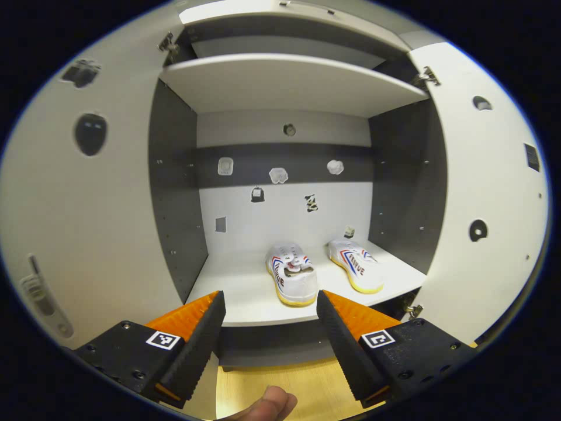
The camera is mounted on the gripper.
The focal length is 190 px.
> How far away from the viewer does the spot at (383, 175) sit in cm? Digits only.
46.3
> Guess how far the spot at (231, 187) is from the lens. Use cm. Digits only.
47.1
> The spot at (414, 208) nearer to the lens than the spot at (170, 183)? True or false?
false
